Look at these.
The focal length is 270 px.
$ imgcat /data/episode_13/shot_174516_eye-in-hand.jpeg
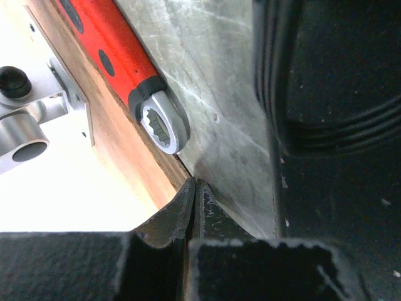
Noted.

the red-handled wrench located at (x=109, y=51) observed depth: 4.6 inches
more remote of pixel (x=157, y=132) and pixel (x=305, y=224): pixel (x=157, y=132)
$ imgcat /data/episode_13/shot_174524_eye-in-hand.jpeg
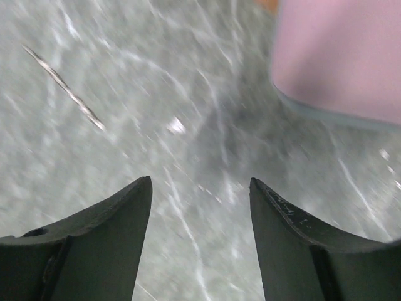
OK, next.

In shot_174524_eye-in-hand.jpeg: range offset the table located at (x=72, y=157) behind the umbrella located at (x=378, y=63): 3.6 inches
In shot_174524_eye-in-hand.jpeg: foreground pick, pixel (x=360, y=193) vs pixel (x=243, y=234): pixel (x=360, y=193)
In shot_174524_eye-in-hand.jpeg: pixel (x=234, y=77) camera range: 7.1 inches
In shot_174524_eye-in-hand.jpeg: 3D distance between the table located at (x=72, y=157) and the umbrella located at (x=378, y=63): 9.4 inches
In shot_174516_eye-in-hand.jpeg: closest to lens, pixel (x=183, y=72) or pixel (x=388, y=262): pixel (x=388, y=262)
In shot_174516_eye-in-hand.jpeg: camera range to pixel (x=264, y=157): 3.1 inches
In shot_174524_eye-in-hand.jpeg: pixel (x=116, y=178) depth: 9.0 inches
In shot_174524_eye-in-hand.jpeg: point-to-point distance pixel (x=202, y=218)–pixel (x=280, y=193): 2.5 inches
